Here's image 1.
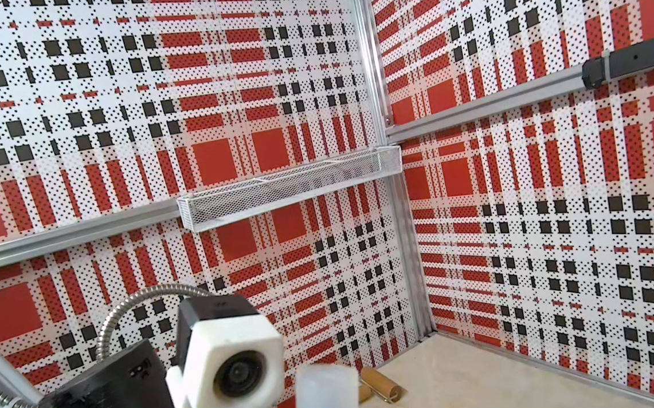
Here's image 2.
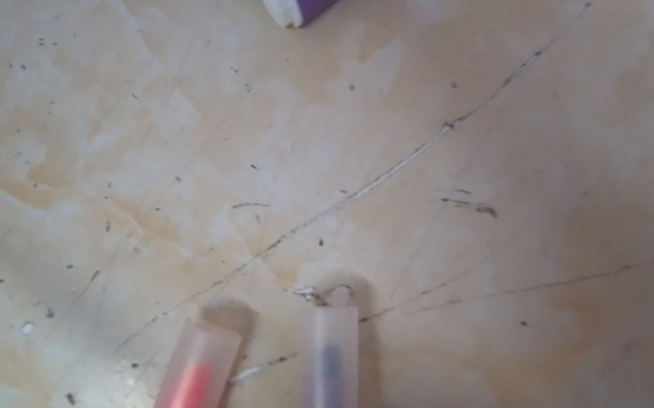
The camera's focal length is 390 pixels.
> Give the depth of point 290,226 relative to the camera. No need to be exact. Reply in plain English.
The distance from the camera to point 290,226 is 11 centimeters.
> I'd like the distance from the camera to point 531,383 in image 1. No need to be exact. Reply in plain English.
The estimated depth of point 531,383 in image 1 from the camera is 63 centimeters.
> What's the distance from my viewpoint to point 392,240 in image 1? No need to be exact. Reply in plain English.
Point 392,240 in image 1 lies at roughly 93 centimeters from the camera.
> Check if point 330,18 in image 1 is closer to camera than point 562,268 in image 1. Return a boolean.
false
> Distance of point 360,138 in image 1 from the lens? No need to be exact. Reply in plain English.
Point 360,138 in image 1 sits 89 centimeters from the camera.
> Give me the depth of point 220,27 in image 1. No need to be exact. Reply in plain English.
From the lens, point 220,27 in image 1 is about 74 centimeters away.
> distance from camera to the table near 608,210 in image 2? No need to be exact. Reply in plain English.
The estimated depth of the table near 608,210 in image 2 from the camera is 11 centimeters.
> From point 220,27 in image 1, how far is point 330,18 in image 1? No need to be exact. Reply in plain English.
From point 220,27 in image 1 to point 330,18 in image 1 it is 24 centimeters.
